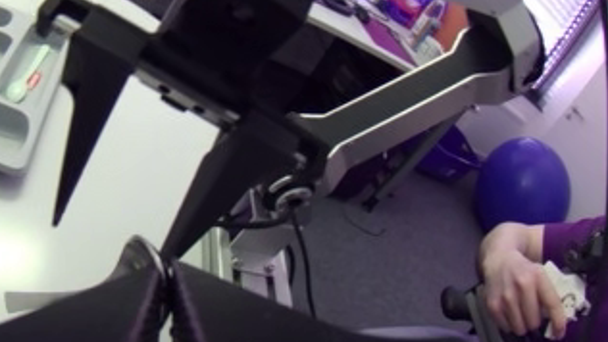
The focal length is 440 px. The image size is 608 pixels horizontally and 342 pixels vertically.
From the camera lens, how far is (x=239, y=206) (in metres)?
0.449

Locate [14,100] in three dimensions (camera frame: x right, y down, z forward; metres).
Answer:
(-0.341, -0.086, 0.433)

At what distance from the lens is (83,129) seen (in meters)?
0.163

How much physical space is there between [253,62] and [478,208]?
2931 millimetres

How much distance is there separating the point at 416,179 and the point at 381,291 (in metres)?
1.055

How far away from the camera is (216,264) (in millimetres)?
431

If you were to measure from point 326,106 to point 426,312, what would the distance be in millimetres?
1069

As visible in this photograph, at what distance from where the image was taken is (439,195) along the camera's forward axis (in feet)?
9.006

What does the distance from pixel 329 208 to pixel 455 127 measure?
5.149 ft

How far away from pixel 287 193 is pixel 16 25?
0.428m

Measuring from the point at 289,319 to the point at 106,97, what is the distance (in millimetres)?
139

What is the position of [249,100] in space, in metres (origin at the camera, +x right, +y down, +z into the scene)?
(-0.026, -0.033, 0.205)

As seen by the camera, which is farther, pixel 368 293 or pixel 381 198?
pixel 381 198

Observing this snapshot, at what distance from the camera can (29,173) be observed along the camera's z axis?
15.51 inches

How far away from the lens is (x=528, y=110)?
3245 millimetres

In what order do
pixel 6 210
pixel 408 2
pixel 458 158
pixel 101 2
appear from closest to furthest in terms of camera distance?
1. pixel 6 210
2. pixel 101 2
3. pixel 408 2
4. pixel 458 158

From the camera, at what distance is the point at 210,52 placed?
0.619 feet

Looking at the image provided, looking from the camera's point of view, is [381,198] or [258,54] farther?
[381,198]

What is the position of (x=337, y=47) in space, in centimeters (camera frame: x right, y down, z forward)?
(18.6, -59.8, 209.4)

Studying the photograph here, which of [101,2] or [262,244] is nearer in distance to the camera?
[262,244]

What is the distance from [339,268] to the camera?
5.685ft

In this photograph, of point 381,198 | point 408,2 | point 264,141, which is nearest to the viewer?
point 264,141

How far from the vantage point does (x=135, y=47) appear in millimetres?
174
